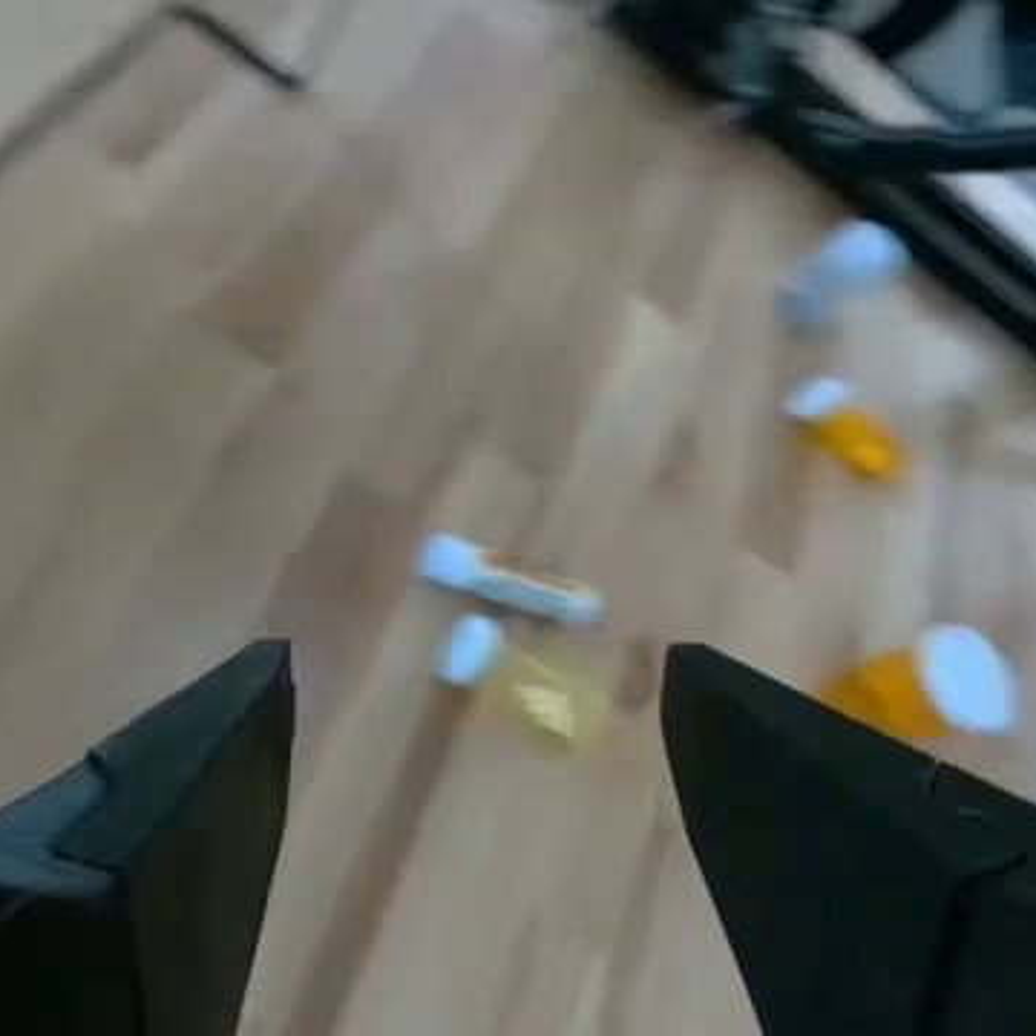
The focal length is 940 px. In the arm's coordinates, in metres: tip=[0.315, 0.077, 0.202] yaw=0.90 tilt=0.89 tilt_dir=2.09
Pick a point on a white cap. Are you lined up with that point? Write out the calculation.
White cap: at (971, 686)
Spot straight below the gripper: (153, 872)
Offset right in the picture ≈ 0.314 m
Offset up in the picture ≈ 0.078 m
Picture right, in the arm's axes = (cos(yaw), sin(yaw)) = (cos(0.90), sin(0.90)) = (0.622, 0.783)
Picture up, in the arm's axes = (-sin(yaw), cos(yaw)) = (-0.783, 0.622)
Move = offset right × picture right + offset up × picture up = 0.314 × (0.622, 0.783) + 0.078 × (-0.783, 0.622) = (0.134, 0.294) m
Target = tip + move = (0.315, 0.077) + (0.134, 0.294) = (0.449, 0.371) m
Length of the move = √(0.134² + 0.294²) = 0.323 m
Lined up (within 0.02 m)? 0.323 ≥ 0.02, so no
